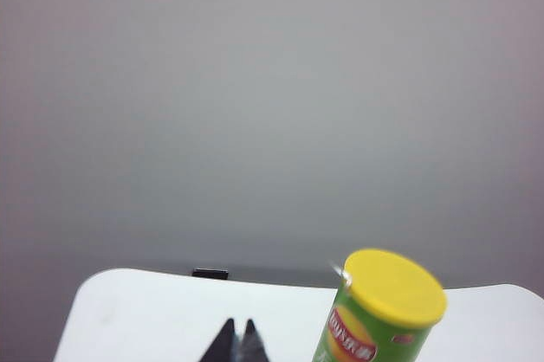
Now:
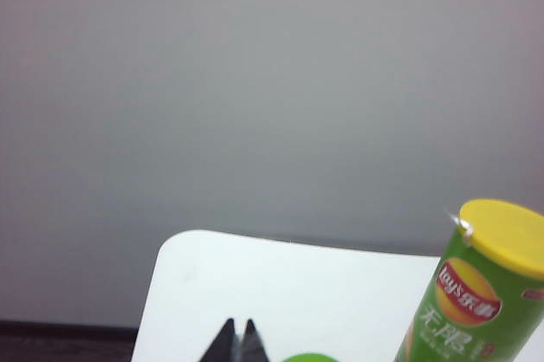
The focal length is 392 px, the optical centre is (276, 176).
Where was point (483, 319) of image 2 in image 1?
[363, 361]
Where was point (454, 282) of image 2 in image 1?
[339, 327]
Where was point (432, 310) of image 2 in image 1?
[324, 352]
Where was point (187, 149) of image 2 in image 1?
[119, 179]
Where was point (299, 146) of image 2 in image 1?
[234, 178]
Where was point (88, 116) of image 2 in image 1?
[13, 145]
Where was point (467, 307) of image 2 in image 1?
[349, 350]
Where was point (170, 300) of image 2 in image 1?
[84, 344]
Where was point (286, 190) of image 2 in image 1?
[222, 220]
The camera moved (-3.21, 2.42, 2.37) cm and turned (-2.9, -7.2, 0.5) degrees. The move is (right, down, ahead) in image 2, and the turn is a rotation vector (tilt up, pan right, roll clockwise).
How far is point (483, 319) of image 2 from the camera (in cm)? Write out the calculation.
In image 1: (363, 361)
Lens distortion: small
With the camera's turn undone = (363, 361) rotated by (2.9, 7.2, -0.5) degrees = (415, 343)
Shift in x = 415 - 483 = -68 px
Pixels from centre = 415 - 276 = 139 px
Depth = (focal length * move right - pixels from centre * move ahead) / shift = (392 * (-3.21) - 139 * 2.37) / (-68) = (-1258.32 - 329.43) / (-68) = -1587.75 / (-68) = 23.3 cm
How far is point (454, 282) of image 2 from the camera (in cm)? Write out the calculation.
In image 1: (339, 327)
Lens distortion: small
With the camera's turn undone = (339, 327) rotated by (2.9, 7.2, -0.5) degrees = (390, 308)
Shift in x = 390 - 454 = -64 px
Pixels from centre = 390 - 276 = 114 px
Depth = (focal length * move right - pixels from centre * move ahead) / shift = (392 * (-3.21) - 114 * 2.37) / (-64) = (-1258.32 - 270.18) / (-64) = -1528.5 / (-64) = 23.9 cm
